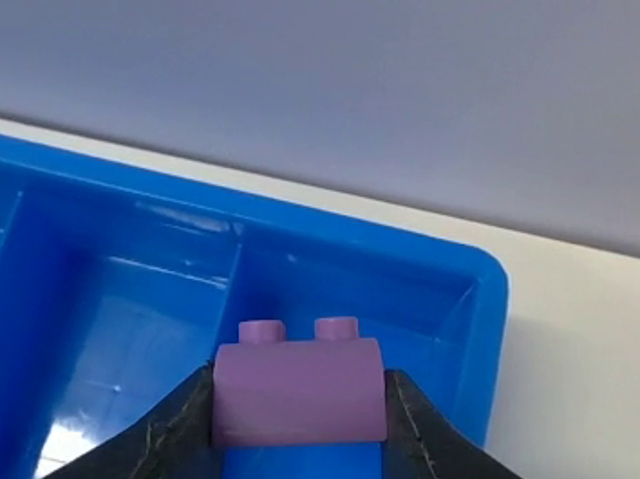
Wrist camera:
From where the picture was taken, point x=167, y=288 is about 306 millimetres away.
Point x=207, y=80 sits 276 millimetres from the camera.
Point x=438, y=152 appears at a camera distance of 287 millimetres.
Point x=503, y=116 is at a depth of 255 millimetres.
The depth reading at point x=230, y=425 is 127 millimetres.
